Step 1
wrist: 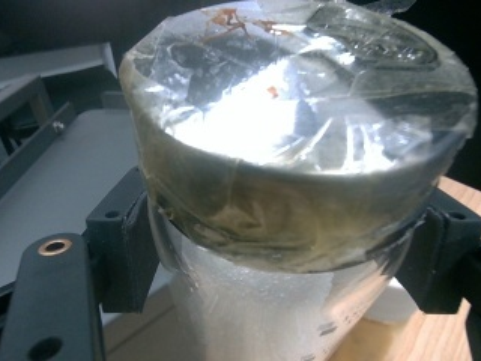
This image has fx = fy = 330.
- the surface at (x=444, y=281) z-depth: 8 cm
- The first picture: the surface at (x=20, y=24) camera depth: 127 cm
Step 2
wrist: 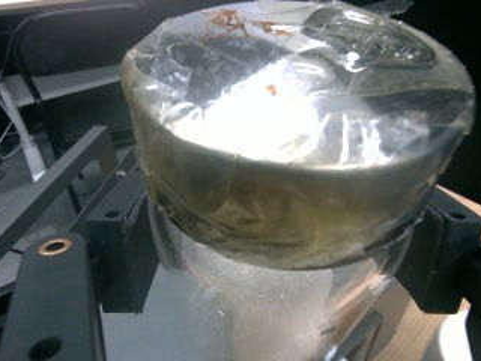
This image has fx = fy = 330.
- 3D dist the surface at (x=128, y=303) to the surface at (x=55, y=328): 3 cm
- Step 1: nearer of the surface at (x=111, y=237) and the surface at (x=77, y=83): the surface at (x=111, y=237)
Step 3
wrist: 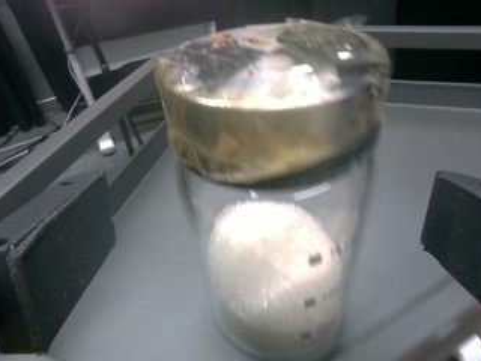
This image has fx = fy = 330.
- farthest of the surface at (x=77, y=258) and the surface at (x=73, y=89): the surface at (x=73, y=89)
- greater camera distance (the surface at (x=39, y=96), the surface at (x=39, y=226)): the surface at (x=39, y=96)
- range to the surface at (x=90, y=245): 8 cm
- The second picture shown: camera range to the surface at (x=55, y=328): 5 cm
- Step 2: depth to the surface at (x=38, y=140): 169 cm
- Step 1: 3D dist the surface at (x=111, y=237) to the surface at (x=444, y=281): 8 cm
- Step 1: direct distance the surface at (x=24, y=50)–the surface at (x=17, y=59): 9 cm
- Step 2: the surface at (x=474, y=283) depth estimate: 7 cm
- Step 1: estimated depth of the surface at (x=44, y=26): 128 cm
